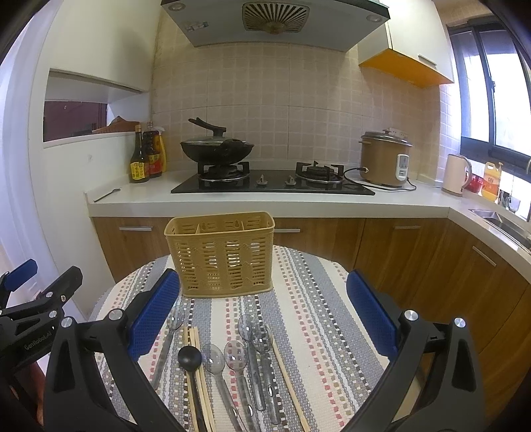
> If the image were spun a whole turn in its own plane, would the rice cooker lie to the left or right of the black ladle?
Right.
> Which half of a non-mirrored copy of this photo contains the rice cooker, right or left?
Right.
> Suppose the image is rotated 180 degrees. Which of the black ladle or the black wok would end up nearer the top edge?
The black ladle.
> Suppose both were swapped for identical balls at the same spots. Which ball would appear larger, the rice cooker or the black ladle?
The black ladle.
